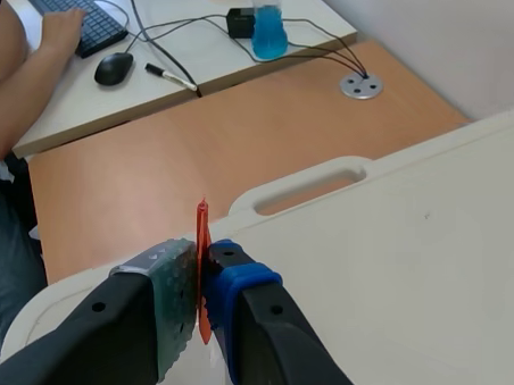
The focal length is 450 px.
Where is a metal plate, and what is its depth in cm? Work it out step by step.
Location: (357, 88)
Edges: (340, 85), (382, 88)
Apparent size = √((382 - 340)² + (88 - 85)²) = 42 px
Real size ≈ 7.5 cm
Depth = focal length × real size / apparent size = 450 × 7.5 / 42 = 80.4 cm
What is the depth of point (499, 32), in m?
0.61
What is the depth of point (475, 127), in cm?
40.0
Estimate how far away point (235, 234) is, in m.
0.36
